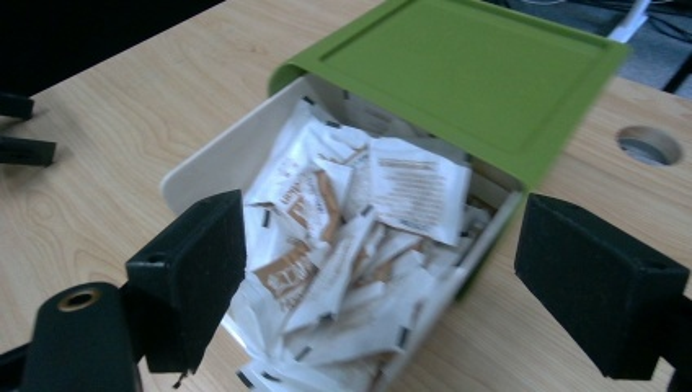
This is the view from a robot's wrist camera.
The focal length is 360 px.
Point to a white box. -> (x=199, y=167)
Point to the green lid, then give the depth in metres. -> (x=456, y=74), 0.18 metres
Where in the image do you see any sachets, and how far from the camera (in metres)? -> (x=343, y=245), 0.18 metres
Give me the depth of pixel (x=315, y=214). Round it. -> The estimated depth of pixel (x=315, y=214) from the camera is 0.19 metres.
